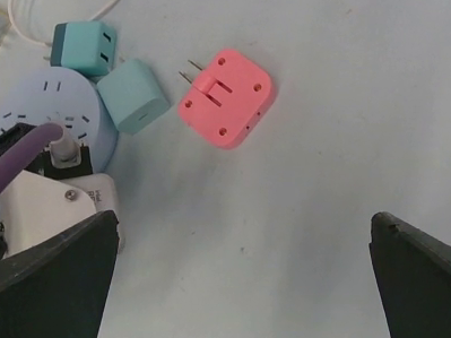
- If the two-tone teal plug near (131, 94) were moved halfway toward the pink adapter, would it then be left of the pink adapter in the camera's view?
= yes
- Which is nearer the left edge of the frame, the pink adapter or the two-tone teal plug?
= the two-tone teal plug
